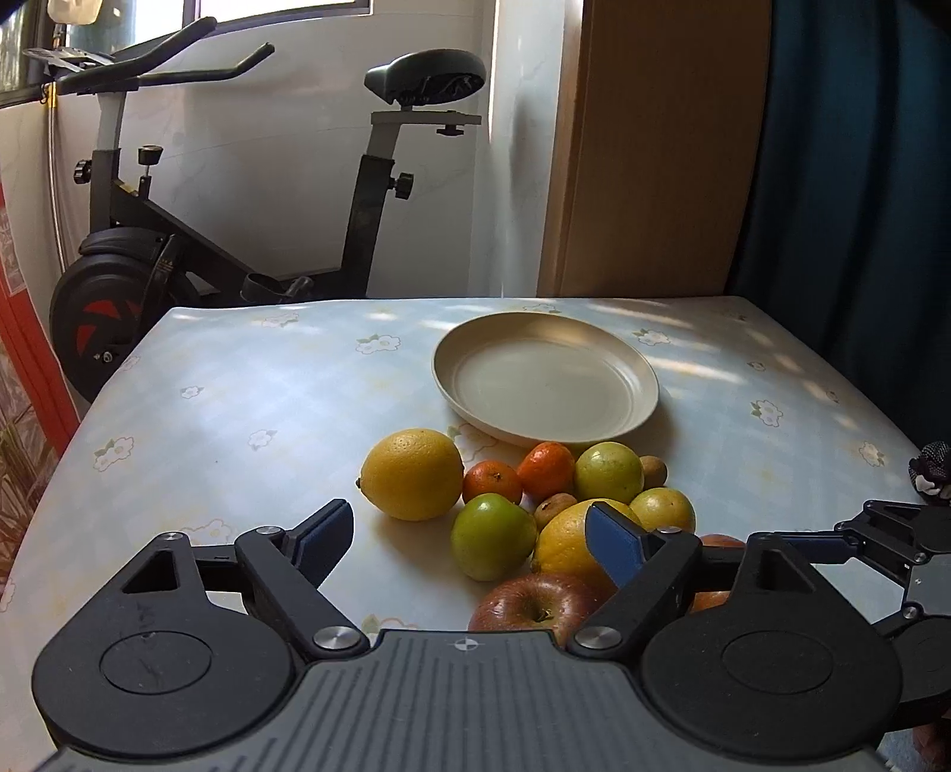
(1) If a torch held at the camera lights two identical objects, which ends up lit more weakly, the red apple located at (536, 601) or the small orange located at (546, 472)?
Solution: the small orange
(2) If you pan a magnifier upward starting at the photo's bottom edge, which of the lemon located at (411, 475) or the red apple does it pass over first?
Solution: the red apple
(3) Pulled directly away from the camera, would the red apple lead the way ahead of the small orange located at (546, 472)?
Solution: no
